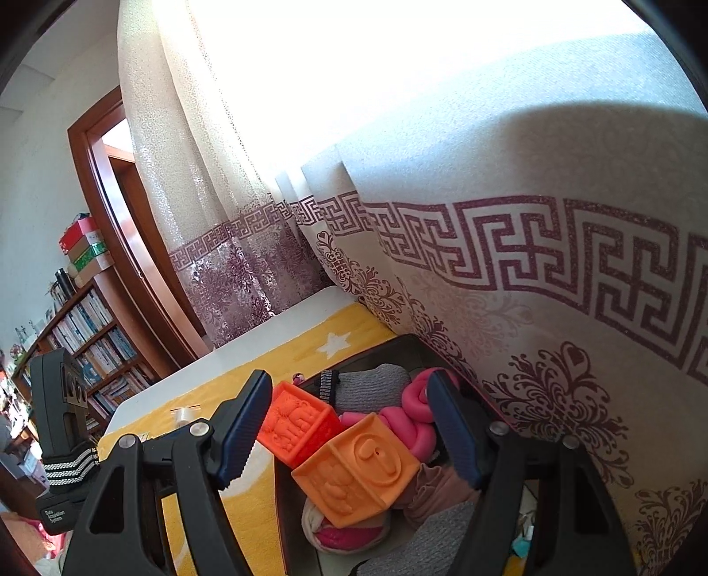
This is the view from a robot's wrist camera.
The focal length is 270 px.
Is there a sheer curtain in view? True or false?
Answer: True.
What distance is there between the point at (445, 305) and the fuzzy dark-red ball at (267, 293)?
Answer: I can't find the fuzzy dark-red ball in this picture.
The point at (502, 163) is how far from the point at (492, 245)?
Answer: Straight line: 4.0 cm.
Check if the point at (228, 106) is closer to camera than the point at (528, 398). True or false?
Answer: False.
